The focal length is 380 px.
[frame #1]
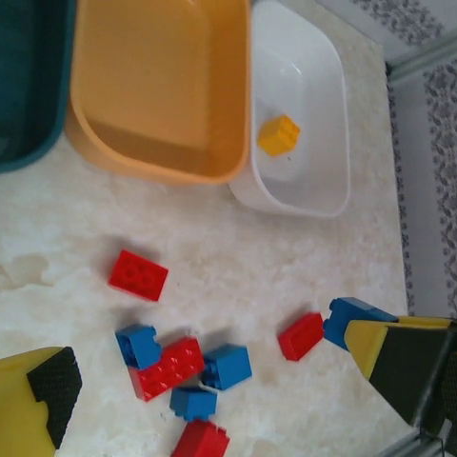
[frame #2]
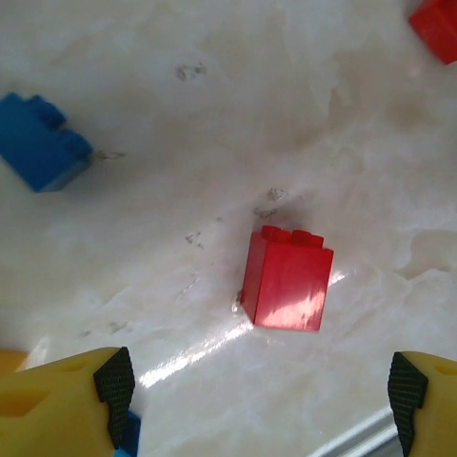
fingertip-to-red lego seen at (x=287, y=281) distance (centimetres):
7
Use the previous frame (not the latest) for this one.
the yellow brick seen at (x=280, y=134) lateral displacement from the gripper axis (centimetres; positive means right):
2
